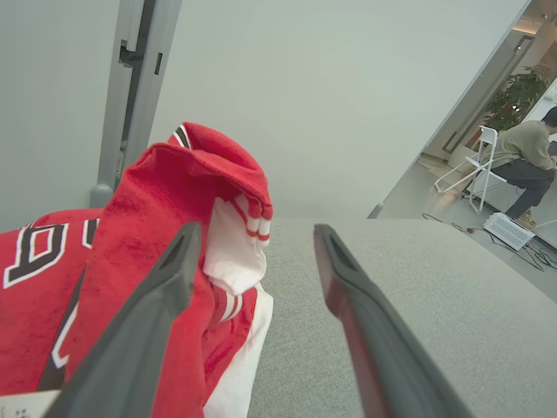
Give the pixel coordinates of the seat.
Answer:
[398,301]

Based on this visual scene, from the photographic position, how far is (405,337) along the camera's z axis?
0.223ft

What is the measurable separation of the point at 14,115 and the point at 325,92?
24.01 inches

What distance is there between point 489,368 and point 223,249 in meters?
0.417

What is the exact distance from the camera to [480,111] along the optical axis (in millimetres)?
3873

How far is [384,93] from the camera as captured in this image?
2.622 ft

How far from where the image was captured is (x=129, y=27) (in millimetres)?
405

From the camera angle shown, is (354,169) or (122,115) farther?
(354,169)

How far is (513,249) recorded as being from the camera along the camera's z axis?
2.596 m

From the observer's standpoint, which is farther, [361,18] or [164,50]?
[361,18]

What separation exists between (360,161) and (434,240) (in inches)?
13.47

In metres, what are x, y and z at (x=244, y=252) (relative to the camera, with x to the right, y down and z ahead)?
(-0.019, 0.024, 0.158)

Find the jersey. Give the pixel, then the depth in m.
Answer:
[137,231], 0.129 m

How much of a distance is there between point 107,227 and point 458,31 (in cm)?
100.7

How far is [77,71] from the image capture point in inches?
15.66

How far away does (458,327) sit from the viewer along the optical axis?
16.92 inches

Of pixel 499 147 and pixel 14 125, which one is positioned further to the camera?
pixel 499 147

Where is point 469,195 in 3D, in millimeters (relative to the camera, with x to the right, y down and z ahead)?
(2052, -147, 3261)

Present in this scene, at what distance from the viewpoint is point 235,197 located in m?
0.152
